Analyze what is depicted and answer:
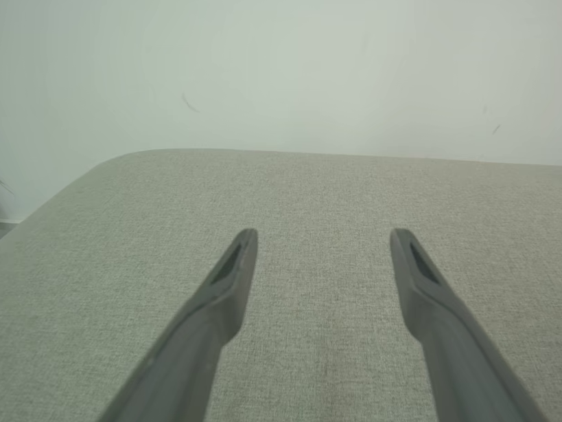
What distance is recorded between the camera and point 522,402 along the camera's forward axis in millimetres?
51

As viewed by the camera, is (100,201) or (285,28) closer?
(100,201)

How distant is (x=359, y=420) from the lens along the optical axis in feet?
0.568

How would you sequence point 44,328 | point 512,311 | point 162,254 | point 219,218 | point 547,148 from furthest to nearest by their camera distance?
point 547,148 > point 219,218 > point 162,254 > point 44,328 > point 512,311

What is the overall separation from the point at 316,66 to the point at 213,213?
0.357 metres

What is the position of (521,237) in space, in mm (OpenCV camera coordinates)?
(213, 24, 273)

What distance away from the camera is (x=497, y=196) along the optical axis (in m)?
0.336

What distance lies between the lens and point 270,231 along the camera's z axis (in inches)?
11.71

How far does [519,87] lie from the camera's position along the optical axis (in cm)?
53.1

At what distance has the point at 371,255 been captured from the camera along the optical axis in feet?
0.865

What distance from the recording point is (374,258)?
261mm

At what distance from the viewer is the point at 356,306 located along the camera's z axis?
8.89 inches

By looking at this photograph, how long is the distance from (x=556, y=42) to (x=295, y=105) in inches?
17.76

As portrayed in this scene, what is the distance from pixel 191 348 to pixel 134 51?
2.070 ft

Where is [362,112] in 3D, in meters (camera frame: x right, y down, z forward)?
(0.146, -0.178, 0.588)

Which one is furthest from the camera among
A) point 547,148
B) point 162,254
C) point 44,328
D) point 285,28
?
point 547,148

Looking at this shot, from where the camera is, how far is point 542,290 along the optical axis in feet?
0.739

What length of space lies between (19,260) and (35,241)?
2.6 centimetres

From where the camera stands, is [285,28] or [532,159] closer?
[285,28]

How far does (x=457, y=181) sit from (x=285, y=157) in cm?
21.7

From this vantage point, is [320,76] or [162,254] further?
[320,76]

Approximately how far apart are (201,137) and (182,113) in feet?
0.177

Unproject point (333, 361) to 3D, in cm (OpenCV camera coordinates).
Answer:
(3.1, 9.0, 19.8)
